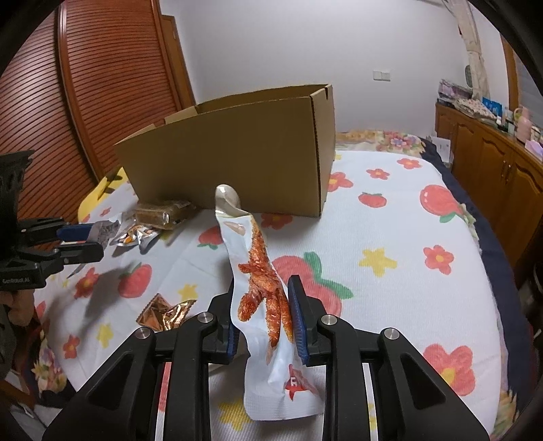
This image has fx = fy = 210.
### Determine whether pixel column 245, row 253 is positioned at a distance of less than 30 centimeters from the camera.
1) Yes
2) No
1) Yes

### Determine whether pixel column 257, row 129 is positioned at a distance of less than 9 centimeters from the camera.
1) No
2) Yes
1) No

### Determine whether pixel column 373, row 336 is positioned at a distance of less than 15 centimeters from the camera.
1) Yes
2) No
1) Yes

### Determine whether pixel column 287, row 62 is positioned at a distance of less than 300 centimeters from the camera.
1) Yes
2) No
1) Yes

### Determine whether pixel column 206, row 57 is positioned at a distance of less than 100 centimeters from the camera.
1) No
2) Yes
1) No

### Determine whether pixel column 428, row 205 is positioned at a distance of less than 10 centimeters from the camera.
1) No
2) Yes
1) No

